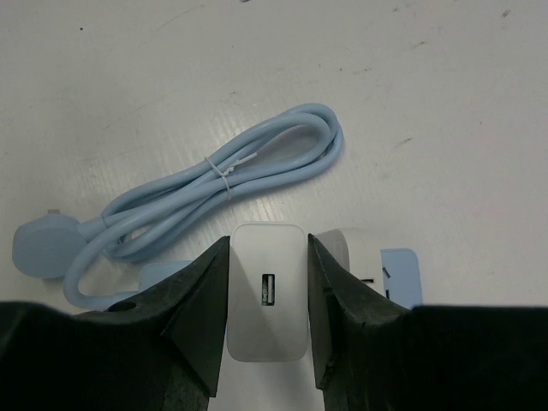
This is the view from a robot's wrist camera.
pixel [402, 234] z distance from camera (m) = 0.24
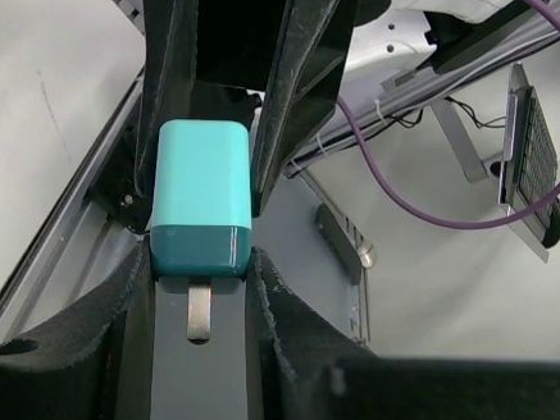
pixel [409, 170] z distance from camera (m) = 1.01
